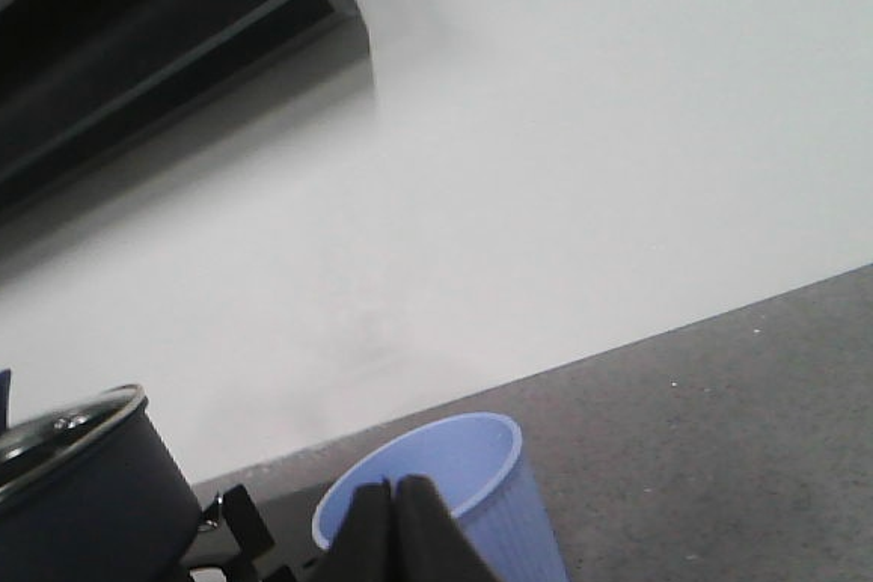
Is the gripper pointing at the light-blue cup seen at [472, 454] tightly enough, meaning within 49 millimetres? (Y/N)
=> N
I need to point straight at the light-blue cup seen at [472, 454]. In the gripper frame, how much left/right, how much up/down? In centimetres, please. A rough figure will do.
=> 3 centimetres to the right; 8 centimetres down
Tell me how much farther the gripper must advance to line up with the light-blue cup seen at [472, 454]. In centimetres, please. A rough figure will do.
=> about 16 centimetres
